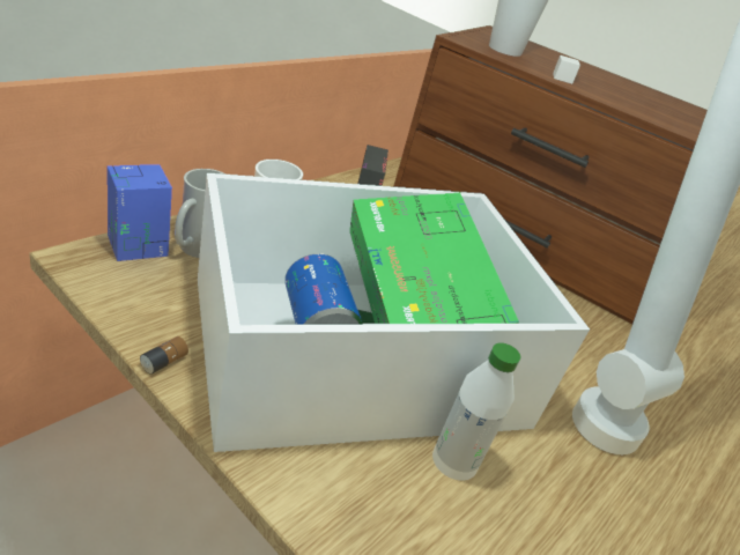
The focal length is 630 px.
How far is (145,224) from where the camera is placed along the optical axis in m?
0.872

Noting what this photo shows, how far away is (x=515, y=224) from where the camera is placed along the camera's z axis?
106.7cm

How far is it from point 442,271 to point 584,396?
266 mm

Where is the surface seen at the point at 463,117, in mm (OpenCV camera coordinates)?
(159, -273, 1078)

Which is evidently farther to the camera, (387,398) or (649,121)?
(649,121)

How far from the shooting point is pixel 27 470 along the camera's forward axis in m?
1.372

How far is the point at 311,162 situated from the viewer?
5.383 feet

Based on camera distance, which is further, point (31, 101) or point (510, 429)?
point (31, 101)

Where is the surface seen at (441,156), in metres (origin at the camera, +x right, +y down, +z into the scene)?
(0.127, -0.216, 1.130)

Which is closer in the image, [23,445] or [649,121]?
[649,121]

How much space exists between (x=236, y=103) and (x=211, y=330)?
0.775 m

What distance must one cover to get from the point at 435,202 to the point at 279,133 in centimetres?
77.0

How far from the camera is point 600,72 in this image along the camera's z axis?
1.119 meters

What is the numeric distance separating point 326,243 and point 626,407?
447 millimetres

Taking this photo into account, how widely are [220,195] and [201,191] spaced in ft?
0.240

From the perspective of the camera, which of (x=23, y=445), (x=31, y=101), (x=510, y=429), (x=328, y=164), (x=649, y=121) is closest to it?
(x=510, y=429)

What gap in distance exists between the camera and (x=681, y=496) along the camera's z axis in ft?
2.534

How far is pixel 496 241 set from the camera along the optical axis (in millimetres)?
882

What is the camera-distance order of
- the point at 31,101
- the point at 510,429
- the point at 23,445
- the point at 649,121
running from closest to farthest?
1. the point at 510,429
2. the point at 649,121
3. the point at 31,101
4. the point at 23,445

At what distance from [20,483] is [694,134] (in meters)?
1.444

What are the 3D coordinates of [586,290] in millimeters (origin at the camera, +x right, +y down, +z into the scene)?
(368, 23, 1071)

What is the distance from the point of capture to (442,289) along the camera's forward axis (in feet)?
2.405

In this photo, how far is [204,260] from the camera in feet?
2.659
